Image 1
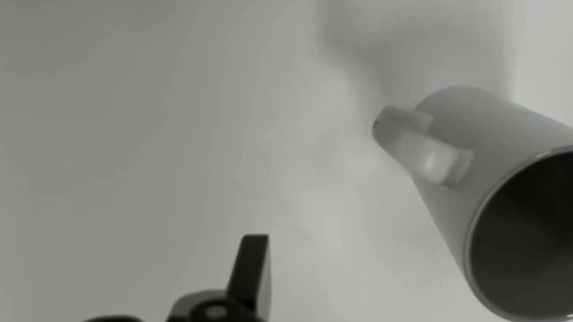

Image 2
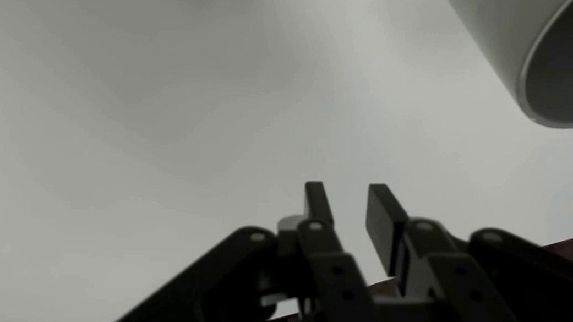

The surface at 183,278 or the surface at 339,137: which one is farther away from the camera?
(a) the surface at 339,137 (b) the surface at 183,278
a
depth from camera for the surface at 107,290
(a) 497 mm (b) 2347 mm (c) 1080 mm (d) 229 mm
a
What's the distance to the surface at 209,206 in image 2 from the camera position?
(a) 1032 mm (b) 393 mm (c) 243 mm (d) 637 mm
b
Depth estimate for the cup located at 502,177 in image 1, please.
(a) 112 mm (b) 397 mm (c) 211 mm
c
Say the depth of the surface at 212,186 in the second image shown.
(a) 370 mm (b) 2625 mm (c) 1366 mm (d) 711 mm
a
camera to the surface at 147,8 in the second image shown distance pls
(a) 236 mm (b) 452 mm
a
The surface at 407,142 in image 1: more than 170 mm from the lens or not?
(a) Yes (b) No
a
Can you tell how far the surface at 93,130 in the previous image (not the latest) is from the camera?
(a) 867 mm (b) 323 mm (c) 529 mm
b
